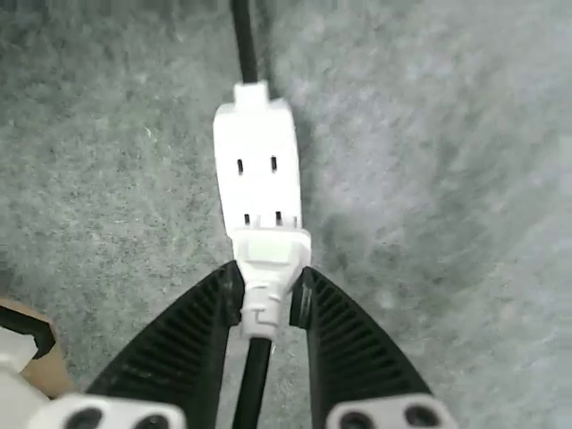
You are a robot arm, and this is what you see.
### Which of the two, the white two-prong plug at pixel (x=267, y=254) or point (x=302, y=85), is further from the camera?
point (x=302, y=85)

### Tell me how far into the scene the white rectangular outlet block at pixel (x=256, y=165) sits, measured from the camera.
5.5 inches

### Distance of the white rectangular outlet block at pixel (x=256, y=165) relative to the white two-prong plug at pixel (x=267, y=254)?
1.3 inches

